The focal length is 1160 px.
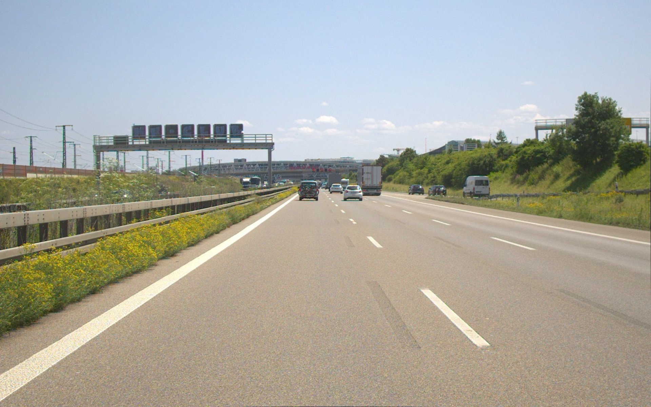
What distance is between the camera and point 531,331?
12164 mm

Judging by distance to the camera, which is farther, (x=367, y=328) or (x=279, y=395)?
(x=367, y=328)

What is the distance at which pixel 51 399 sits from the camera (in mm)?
8088

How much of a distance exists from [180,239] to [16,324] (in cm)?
1238

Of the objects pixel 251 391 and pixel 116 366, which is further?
pixel 116 366

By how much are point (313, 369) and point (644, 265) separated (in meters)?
14.5

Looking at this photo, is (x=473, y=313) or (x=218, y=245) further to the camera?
(x=218, y=245)

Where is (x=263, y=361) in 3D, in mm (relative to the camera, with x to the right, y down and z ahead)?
(-513, 1379, 9941)

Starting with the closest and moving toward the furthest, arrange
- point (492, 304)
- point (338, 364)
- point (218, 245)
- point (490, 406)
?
point (490, 406)
point (338, 364)
point (492, 304)
point (218, 245)

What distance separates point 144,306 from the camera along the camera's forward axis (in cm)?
1428

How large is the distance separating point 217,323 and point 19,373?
3652 millimetres

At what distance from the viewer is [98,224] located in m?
21.8

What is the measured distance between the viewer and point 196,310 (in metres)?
14.0

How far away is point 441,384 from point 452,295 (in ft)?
23.3

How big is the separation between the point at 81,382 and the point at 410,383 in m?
2.51

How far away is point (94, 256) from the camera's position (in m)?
16.3

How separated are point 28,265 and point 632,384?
6984mm

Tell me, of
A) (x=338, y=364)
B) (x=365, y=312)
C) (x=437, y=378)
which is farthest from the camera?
(x=365, y=312)

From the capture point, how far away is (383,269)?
67.9 feet

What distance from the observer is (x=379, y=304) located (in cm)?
1482

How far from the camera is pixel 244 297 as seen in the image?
15.5 m

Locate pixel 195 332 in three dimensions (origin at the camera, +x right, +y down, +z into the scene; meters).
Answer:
(-1.31, 1.35, 11.83)

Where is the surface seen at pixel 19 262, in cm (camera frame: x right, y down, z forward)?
(-341, 70, 1304)
